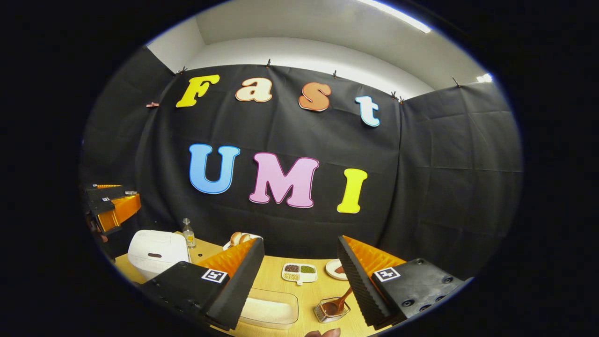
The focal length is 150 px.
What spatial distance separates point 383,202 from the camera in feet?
2.894

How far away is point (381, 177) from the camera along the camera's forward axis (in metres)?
0.886

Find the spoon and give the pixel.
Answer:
[343,299]

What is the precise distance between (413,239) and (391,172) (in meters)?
0.550

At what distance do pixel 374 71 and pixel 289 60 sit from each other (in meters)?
0.780

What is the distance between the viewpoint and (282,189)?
798 mm

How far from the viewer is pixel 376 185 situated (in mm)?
878

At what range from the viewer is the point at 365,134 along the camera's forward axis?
88.2cm

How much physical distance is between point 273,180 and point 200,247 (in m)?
0.614

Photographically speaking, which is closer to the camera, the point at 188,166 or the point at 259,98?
the point at 188,166

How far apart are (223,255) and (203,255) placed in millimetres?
718

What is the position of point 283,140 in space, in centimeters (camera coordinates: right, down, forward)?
(-8.9, -19.5, 81.0)

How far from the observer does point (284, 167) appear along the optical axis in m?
0.806

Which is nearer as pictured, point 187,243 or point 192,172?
point 187,243

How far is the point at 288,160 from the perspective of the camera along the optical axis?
811 mm

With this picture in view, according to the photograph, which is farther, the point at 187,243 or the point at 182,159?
the point at 182,159

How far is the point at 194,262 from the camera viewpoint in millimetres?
435

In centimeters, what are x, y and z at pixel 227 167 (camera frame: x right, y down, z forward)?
(-40.4, -2.8, 76.5)
